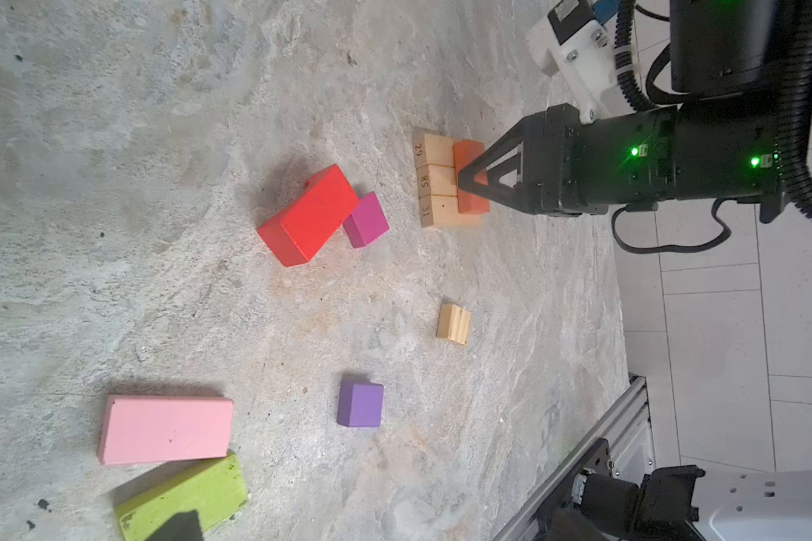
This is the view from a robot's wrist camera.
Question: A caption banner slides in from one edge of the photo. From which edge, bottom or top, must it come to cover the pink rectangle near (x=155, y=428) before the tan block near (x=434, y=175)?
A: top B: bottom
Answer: B

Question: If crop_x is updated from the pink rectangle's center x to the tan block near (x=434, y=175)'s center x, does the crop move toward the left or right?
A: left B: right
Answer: B

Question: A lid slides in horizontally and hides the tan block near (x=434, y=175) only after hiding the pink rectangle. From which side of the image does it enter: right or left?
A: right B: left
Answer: B

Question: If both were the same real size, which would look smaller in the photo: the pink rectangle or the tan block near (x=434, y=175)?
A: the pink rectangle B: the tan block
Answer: B

